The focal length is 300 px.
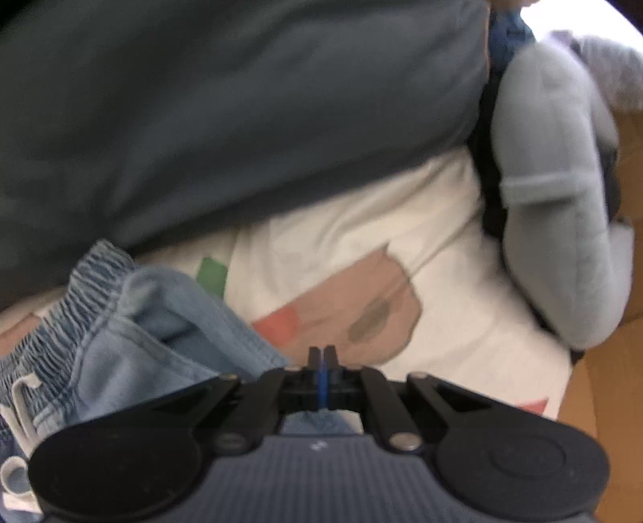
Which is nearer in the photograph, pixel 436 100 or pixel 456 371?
pixel 436 100

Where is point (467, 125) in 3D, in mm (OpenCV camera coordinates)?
(107, -113, 181)

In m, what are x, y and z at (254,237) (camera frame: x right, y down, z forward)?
(-0.053, -0.031, 0.226)

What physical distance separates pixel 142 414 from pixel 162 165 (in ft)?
0.471

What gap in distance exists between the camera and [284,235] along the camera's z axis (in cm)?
22.1

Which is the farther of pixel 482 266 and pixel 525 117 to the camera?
pixel 482 266

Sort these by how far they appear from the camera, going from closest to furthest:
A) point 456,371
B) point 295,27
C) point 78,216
point 295,27 → point 78,216 → point 456,371

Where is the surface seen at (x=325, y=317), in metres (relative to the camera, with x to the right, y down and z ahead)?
(0.002, 0.028, 0.212)

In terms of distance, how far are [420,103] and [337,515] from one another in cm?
19.9

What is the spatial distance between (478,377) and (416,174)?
16.0cm

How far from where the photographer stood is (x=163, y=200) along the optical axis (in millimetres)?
171

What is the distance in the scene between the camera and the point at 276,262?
0.726ft

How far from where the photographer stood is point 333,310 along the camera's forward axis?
0.697 ft

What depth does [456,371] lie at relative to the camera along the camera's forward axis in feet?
0.648

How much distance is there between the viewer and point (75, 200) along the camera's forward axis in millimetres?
139

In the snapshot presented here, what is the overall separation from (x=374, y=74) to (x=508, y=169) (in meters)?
0.116

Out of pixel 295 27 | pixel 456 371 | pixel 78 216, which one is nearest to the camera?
pixel 295 27

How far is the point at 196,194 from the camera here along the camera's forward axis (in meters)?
0.176

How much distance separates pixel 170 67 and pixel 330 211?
14.5 cm

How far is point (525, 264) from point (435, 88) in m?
0.145

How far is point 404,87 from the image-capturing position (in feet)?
0.477

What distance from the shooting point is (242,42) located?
10.8cm

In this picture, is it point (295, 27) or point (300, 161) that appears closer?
point (295, 27)
